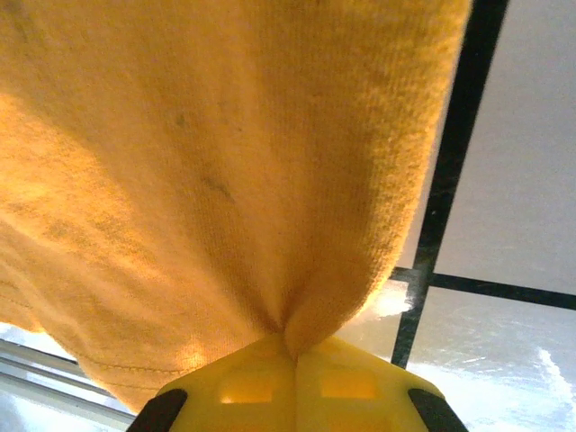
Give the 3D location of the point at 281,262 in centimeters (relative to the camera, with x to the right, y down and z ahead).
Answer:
(-0.2, 1.1, 9.0)

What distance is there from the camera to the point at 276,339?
8.4cm

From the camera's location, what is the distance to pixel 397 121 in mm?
63

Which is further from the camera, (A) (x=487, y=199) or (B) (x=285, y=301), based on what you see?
(B) (x=285, y=301)

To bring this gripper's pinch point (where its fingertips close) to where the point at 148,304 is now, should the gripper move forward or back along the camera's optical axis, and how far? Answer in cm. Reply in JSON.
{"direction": "forward", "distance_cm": 2.2}

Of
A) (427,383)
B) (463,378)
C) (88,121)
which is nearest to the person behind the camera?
(427,383)

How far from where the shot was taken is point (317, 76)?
63 mm

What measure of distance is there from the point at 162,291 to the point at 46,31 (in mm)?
73

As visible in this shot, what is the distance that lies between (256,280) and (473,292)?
5.6 centimetres

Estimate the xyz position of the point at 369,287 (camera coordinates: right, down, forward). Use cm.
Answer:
(1.9, 1.5, 8.1)

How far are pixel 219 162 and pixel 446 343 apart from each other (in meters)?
0.08

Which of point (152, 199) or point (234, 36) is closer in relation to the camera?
point (234, 36)

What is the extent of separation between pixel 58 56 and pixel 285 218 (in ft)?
0.20

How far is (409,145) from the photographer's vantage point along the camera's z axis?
6.5 cm

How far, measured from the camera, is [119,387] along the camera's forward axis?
0.428 ft

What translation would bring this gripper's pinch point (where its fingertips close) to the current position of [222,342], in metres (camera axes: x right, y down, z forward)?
(-0.023, 0.005, 0.020)

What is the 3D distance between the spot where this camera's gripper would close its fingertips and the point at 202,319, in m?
0.04

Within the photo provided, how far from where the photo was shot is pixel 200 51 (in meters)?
0.07

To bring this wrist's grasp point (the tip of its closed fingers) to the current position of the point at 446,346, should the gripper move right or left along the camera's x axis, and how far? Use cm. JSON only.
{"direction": "right", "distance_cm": 4.5}

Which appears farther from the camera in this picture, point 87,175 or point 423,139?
point 87,175

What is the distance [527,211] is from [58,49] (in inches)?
4.09

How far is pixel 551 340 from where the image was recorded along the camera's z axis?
9.1 centimetres

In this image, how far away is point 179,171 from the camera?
0.278 feet

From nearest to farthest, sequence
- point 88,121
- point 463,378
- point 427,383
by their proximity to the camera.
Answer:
point 427,383 < point 88,121 < point 463,378

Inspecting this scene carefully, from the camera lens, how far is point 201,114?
3.01 inches

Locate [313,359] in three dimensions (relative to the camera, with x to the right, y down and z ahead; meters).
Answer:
(0.005, 0.029, 0.074)

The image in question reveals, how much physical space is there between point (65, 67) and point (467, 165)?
88 mm
